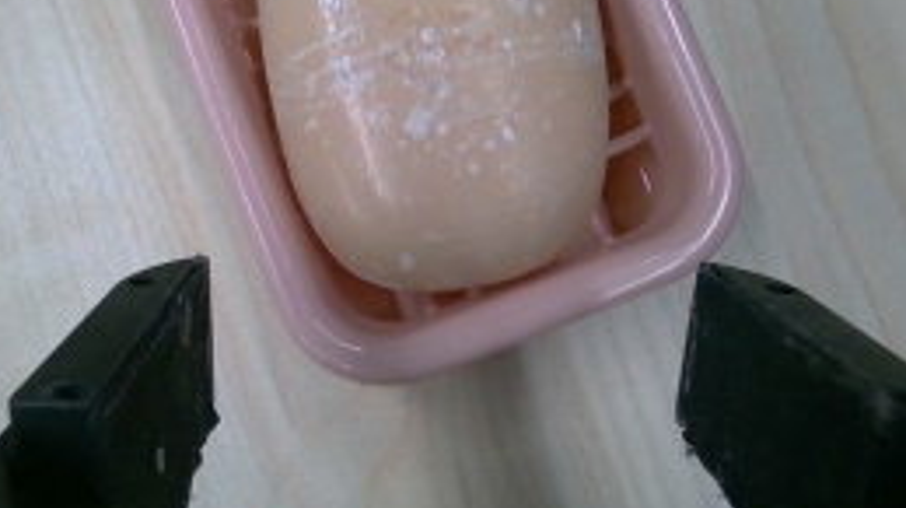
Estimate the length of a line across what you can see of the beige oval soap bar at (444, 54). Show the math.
Real span ≈ 5.6 cm
Endpoints: (268, 70), (599, 40)
Apparent span = √((599 - 268)² + (70 - 40)²) = 332 px
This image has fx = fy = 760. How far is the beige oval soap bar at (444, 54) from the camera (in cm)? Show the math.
Depth = focal length · real span / apparent span = 760 · 5.6 / 332 = 12.8 cm
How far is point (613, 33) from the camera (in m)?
0.143
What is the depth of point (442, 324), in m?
0.130
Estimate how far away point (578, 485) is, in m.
0.158
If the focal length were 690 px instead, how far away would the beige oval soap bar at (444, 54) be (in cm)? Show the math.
Depth = focal length · real span / apparent span = 690 · 5.6 / 332 = 11.6 cm
